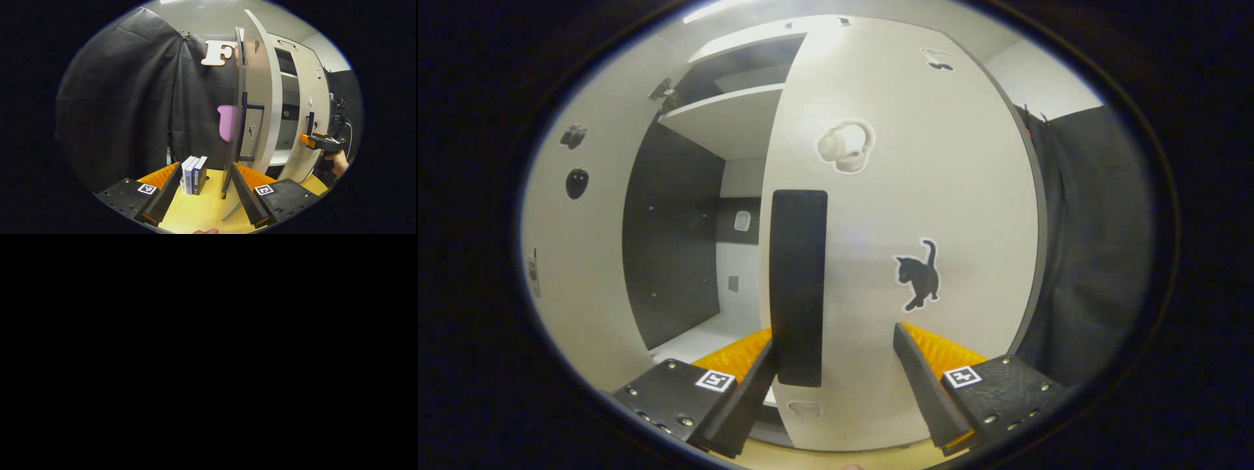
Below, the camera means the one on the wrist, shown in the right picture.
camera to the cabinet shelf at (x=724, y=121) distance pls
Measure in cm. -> 26.4 cm
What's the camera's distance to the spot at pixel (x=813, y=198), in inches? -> 4.7 in
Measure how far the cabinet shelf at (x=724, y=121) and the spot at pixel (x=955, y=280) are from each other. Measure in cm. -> 39.9 cm
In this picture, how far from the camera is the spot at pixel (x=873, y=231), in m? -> 0.140 m
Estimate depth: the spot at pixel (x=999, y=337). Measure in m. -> 0.137 m
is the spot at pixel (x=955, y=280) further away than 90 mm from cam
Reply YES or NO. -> YES
